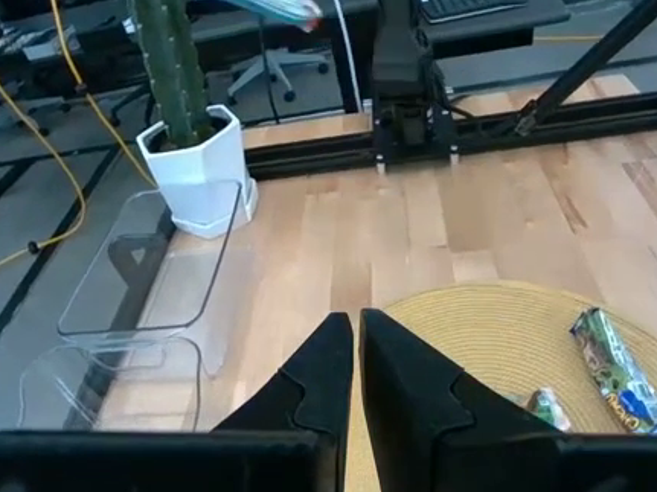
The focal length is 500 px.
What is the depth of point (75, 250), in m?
2.437
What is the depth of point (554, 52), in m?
2.697
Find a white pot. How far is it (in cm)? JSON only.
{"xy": [209, 162], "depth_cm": 63.8}
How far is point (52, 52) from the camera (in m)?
1.940
